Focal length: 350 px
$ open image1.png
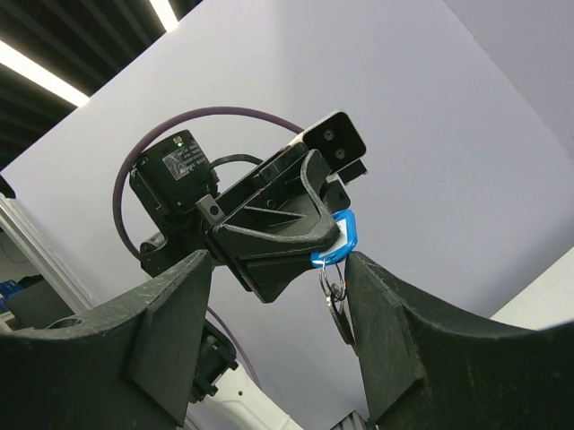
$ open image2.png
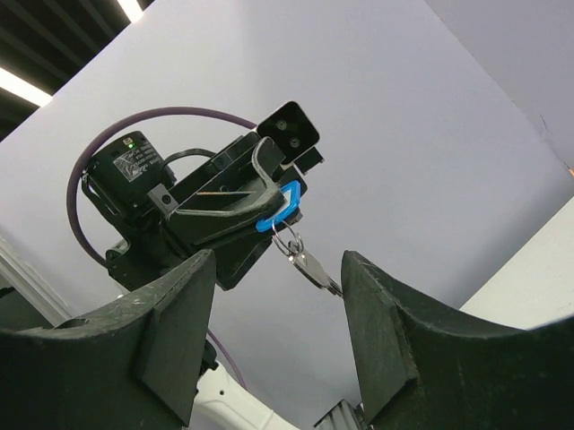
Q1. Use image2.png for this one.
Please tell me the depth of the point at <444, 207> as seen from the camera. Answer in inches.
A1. Roughly 31.4 in.

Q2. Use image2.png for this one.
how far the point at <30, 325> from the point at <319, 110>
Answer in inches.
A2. Roughly 31.1 in.

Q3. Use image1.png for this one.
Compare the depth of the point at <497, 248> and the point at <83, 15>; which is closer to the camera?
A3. The point at <497, 248>.

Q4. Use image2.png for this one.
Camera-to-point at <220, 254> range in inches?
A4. Roughly 7.7 in.

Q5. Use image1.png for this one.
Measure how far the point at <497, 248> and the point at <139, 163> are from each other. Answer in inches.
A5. Roughly 31.5 in.

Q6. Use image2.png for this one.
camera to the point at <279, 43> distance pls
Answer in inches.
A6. Roughly 29.3 in.

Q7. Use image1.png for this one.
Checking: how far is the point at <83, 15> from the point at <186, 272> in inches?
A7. Roughly 104.6 in.

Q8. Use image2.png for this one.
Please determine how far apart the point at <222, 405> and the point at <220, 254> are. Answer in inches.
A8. Roughly 15.1 in.

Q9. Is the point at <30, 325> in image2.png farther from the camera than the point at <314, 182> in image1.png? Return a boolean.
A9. True

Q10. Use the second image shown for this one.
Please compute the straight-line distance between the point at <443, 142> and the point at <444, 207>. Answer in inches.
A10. Roughly 5.7 in.

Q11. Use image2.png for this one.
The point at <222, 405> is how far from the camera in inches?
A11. Roughly 19.2 in.

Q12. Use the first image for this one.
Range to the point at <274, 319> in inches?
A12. Roughly 30.6 in.

